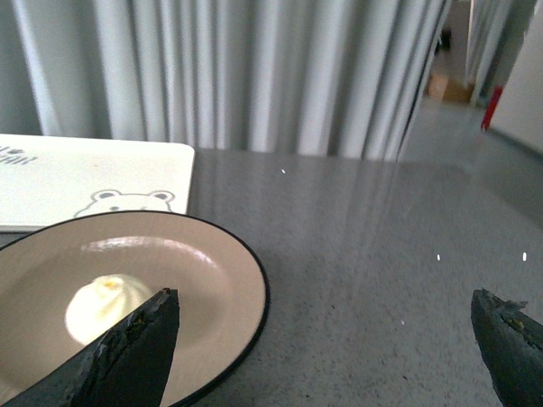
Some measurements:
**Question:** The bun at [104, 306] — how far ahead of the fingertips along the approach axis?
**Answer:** About 9.9 cm.

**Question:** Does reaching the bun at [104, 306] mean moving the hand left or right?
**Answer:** Confirmed: left.

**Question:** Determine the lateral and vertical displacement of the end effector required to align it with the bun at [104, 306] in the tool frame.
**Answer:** It's 13.1 cm left and 9.9 cm down in the gripper's frame.

